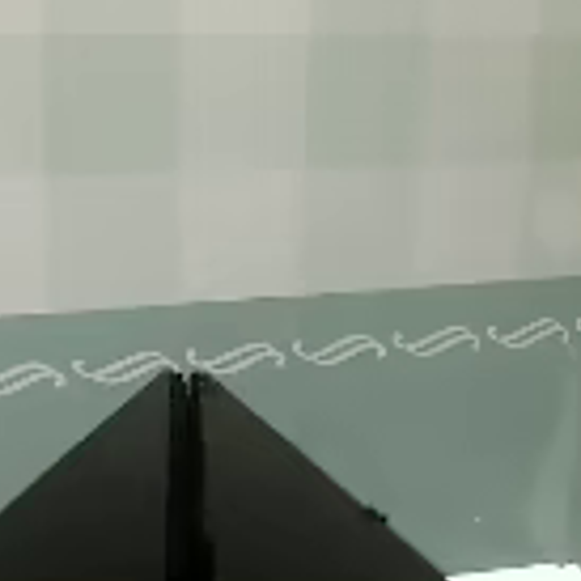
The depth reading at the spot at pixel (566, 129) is 0.342 metres.
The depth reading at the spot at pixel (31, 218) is 0.283 metres.
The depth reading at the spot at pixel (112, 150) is 0.287 metres.
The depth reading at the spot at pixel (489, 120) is 0.330 metres.
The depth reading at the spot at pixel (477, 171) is 0.333 metres.
